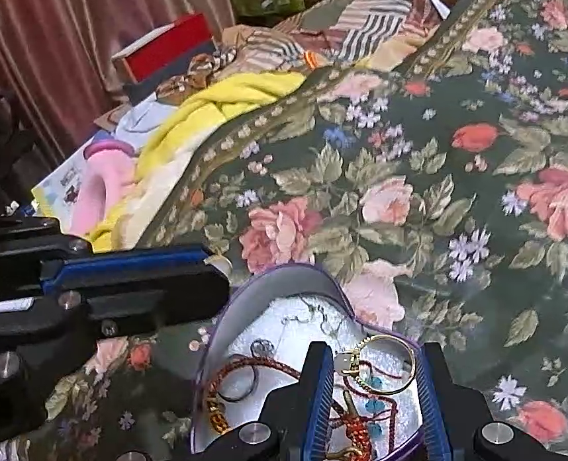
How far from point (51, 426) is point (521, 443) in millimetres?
277

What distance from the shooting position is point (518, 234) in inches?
6.98

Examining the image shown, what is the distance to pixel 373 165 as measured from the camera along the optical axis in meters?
0.258

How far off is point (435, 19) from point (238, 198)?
83.6 centimetres

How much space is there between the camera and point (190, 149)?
15.01 inches

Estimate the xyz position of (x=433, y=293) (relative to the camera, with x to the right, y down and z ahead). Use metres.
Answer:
(0.073, 0.031, 0.190)

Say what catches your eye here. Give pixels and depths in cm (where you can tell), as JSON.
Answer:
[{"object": "gold ring", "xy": [385, 365]}, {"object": "red cord bracelet", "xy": [359, 431]}, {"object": "purple heart-shaped tin", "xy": [276, 292], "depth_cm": 18.8}]

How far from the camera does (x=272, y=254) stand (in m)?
0.233

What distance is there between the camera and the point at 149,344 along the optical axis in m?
0.222

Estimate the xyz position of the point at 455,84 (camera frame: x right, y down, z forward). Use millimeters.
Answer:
(131, -118, 290)

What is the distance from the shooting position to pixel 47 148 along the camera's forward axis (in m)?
1.526

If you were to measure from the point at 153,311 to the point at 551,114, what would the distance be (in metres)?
0.281

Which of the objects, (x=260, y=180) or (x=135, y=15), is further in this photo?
(x=135, y=15)

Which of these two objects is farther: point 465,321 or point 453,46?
point 453,46

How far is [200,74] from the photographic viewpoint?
2.682ft

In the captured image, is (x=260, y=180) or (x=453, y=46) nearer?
(x=260, y=180)

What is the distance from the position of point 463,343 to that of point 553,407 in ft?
0.173

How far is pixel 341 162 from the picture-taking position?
271mm
